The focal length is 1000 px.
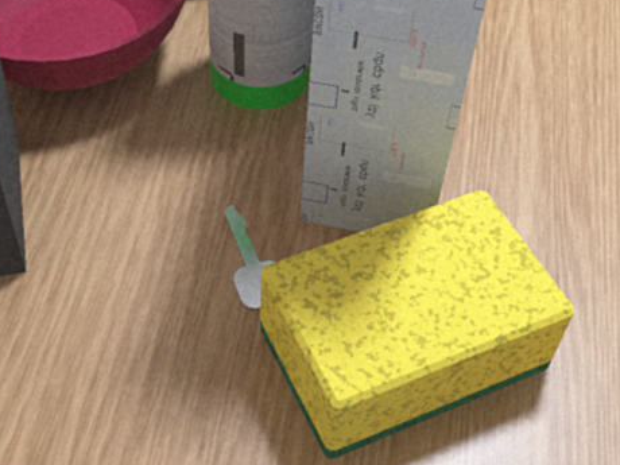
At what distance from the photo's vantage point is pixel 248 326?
0.390 meters

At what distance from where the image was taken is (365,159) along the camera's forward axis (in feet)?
1.263

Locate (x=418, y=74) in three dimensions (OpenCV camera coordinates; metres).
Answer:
(0.038, -0.055, 0.346)

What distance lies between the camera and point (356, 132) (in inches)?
14.73

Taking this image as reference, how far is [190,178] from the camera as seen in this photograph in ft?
1.426

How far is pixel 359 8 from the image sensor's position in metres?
0.328

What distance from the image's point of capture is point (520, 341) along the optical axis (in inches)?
13.87

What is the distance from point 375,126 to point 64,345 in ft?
0.477

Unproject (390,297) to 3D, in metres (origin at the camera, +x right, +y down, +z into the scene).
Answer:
(0.028, 0.023, 0.353)

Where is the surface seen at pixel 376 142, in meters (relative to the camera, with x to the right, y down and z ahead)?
(0.025, -0.034, 0.376)

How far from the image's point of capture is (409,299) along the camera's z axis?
0.353 meters

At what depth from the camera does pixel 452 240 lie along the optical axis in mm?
370

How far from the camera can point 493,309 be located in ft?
1.156
